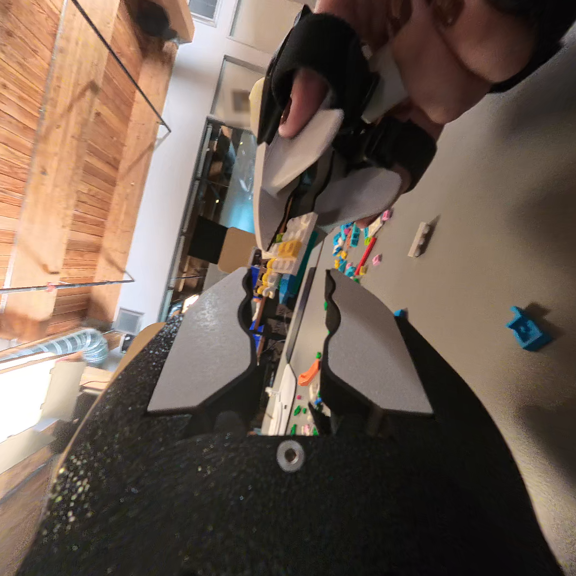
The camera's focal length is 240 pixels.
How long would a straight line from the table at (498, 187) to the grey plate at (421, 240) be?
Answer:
about 0.051 meters
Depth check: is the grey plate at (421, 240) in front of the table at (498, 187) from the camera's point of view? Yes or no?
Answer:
no
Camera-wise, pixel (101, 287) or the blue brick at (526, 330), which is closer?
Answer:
the blue brick at (526, 330)
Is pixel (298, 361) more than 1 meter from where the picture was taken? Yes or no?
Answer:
no
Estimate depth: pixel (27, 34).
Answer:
about 2.158 meters
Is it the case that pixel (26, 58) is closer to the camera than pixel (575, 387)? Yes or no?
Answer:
no
